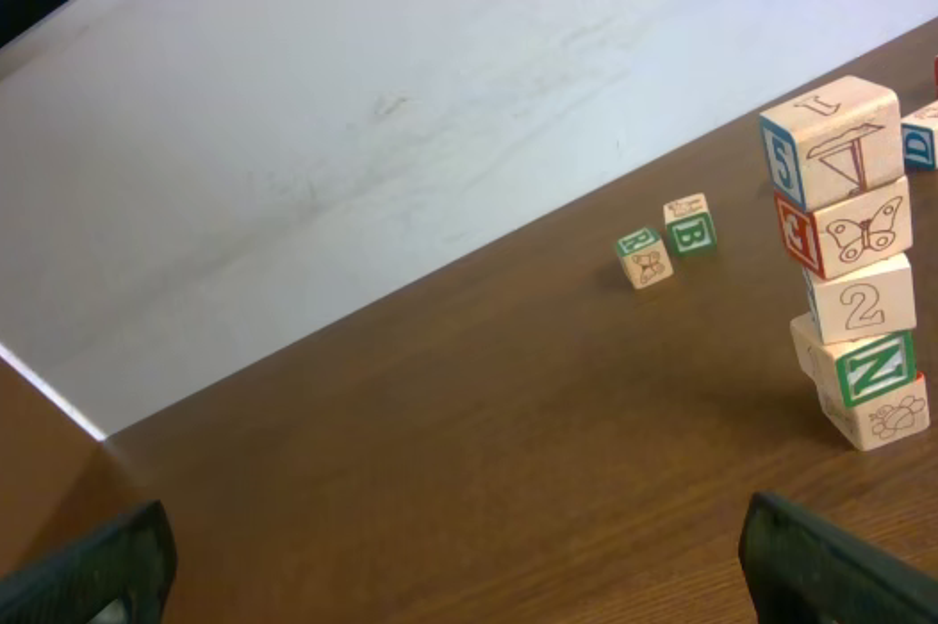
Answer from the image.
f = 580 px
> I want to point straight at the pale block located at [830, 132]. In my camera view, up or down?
up
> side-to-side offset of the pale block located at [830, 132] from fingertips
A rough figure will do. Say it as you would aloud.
right one hundred eighteen millimetres
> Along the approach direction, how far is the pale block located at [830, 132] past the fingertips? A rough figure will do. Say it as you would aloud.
one hundred nineteen millimetres
